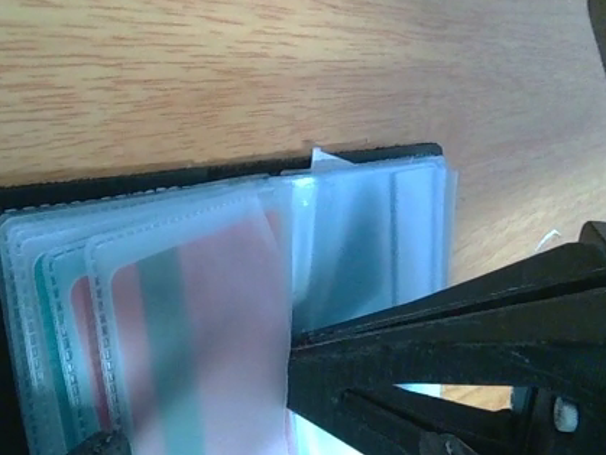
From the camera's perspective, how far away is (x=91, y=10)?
10.3cm

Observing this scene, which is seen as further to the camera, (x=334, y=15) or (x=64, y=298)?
(x=334, y=15)

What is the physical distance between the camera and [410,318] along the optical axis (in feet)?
0.443

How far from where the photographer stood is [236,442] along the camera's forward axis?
0.123 meters

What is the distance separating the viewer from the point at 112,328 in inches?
3.75

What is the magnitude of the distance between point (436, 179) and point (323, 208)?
48 millimetres

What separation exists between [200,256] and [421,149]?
99 millimetres

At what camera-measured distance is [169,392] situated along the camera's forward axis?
10.6cm

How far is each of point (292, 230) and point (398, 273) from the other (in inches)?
1.72

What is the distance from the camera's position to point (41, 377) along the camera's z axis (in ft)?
0.295

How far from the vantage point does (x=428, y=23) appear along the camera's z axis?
0.610ft

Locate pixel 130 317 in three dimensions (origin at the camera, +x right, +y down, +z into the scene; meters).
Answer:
(-0.031, 0.016, 0.098)

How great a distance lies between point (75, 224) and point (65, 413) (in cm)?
3.2

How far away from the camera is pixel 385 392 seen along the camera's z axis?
14.4 centimetres

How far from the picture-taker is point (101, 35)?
0.345 ft

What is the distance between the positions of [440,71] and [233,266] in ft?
0.370

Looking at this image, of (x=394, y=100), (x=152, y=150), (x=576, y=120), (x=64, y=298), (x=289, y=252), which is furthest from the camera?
(x=576, y=120)

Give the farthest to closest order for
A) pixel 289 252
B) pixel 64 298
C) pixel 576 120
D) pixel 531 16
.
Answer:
pixel 576 120
pixel 531 16
pixel 289 252
pixel 64 298

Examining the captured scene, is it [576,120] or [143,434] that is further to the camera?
[576,120]

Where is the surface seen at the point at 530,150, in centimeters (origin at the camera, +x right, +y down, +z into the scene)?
(9.9, -3.3, 25.7)

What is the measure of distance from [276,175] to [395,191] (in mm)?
40

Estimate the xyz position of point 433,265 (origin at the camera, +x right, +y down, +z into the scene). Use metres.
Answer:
(0.040, 0.012, 0.179)

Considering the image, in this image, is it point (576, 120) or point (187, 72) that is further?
point (576, 120)
